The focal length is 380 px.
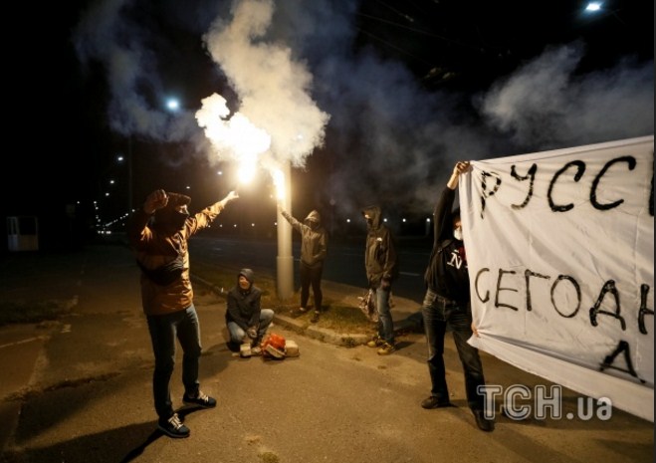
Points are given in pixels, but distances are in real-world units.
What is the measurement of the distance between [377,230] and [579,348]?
3.05 metres

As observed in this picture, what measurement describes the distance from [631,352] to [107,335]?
707 cm

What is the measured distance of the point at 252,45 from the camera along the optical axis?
22.1 ft

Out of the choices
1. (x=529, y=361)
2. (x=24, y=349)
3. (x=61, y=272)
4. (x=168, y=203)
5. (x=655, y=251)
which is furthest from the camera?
(x=61, y=272)

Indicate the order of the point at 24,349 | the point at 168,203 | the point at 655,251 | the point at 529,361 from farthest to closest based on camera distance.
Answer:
the point at 24,349 > the point at 168,203 > the point at 529,361 > the point at 655,251

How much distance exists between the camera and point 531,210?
9.57 ft

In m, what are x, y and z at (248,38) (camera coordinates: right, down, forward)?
(-1.39, -3.38, 6.66)

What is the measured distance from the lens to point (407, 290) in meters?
9.96

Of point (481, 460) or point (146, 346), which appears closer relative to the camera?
point (481, 460)

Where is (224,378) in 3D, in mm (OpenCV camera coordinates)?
(-1251, 1780, 4598)

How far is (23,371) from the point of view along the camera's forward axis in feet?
16.0

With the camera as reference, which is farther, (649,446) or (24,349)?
(24,349)

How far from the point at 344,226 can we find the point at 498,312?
3690cm

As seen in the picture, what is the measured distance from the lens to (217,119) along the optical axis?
6785mm

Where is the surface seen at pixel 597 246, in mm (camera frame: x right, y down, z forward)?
(1770, 98, 2498)

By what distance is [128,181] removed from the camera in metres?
26.2

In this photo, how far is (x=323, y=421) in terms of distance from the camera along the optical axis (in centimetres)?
361

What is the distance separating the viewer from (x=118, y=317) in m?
7.65

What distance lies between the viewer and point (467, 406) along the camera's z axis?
3.86 m

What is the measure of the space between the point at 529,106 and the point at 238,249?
22.4 metres

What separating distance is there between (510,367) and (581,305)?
2.56 meters

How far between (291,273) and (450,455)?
5520mm
